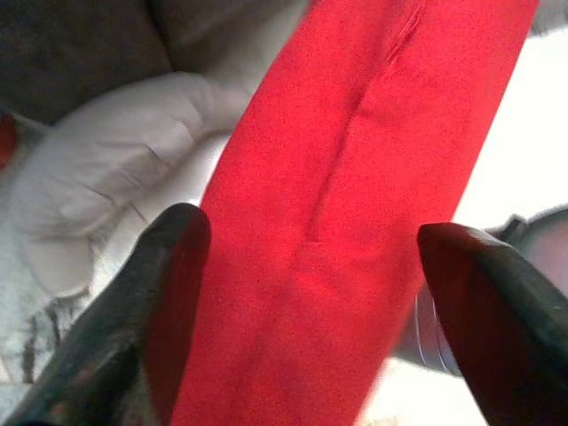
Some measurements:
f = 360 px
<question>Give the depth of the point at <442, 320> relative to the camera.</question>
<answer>8.8 centimeters.</answer>
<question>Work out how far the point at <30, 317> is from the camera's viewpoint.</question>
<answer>64.7 centimeters.</answer>
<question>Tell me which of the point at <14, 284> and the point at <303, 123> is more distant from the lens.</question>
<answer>The point at <14, 284>.</answer>
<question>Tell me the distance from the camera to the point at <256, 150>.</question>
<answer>11.4 centimeters.</answer>
